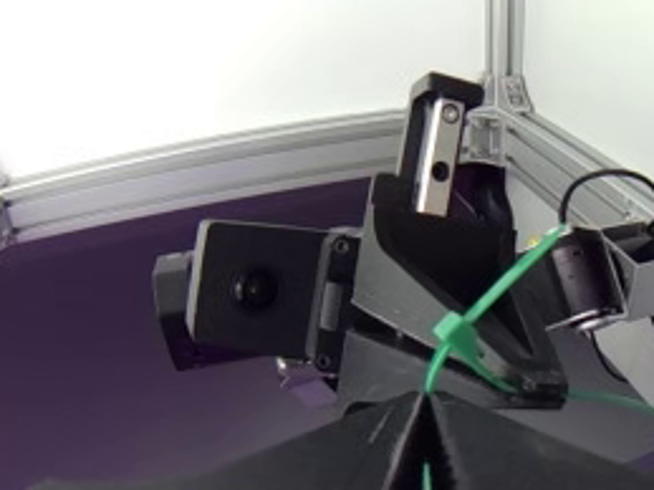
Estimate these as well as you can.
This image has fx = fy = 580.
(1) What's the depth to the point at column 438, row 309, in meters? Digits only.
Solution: 0.133
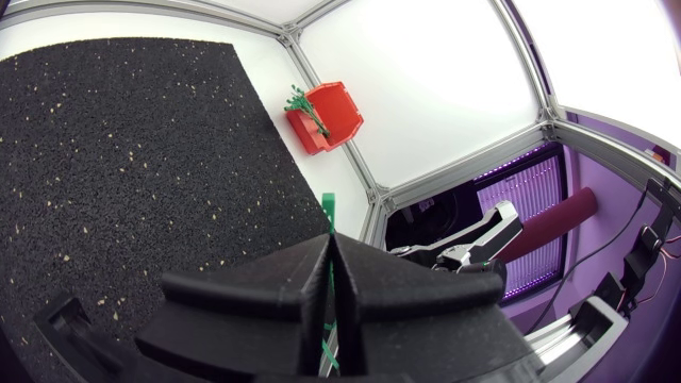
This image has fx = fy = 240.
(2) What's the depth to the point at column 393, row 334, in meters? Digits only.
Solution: 0.033
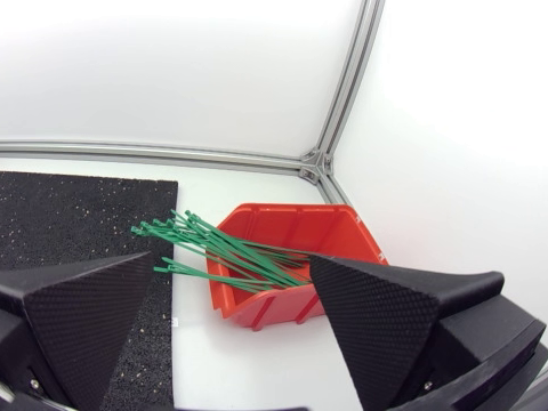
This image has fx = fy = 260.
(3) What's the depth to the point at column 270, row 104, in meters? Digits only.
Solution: 0.598
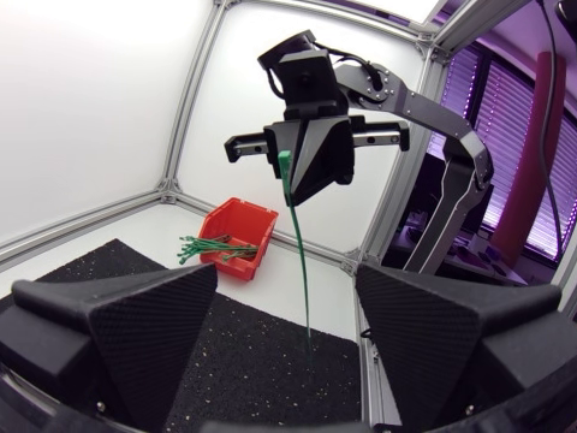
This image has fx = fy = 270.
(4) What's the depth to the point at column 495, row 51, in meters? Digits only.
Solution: 1.608
